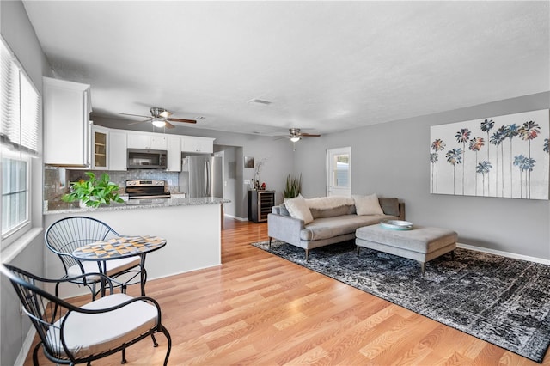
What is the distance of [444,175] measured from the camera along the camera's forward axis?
4.72 m

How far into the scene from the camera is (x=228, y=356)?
1844 mm

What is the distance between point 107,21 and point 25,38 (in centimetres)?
57

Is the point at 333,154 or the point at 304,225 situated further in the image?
the point at 333,154

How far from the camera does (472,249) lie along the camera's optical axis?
14.6ft

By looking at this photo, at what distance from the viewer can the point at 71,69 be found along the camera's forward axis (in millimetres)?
2918

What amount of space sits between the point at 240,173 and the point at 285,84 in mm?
4219

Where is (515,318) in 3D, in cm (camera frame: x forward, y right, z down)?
(229, 210, 118)

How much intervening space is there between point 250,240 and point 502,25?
446cm

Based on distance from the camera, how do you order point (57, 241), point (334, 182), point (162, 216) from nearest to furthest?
point (57, 241)
point (162, 216)
point (334, 182)

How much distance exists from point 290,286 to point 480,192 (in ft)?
11.8

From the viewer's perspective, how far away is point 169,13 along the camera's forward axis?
1.94 m

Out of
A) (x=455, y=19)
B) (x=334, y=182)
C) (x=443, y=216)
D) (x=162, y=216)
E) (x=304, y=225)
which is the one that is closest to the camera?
(x=455, y=19)

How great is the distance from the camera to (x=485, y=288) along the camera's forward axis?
2910 millimetres

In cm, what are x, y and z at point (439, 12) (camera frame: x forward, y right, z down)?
(193, 121, -125)

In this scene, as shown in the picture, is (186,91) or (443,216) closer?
(186,91)

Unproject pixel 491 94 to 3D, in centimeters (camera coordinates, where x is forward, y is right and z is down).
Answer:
(380, 313, -127)

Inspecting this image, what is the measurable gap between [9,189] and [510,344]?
3753 mm

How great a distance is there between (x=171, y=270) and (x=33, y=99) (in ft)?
7.25

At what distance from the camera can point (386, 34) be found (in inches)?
87.6

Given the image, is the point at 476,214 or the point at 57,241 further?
the point at 476,214

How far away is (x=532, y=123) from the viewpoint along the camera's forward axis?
12.4ft

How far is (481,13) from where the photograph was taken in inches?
76.6
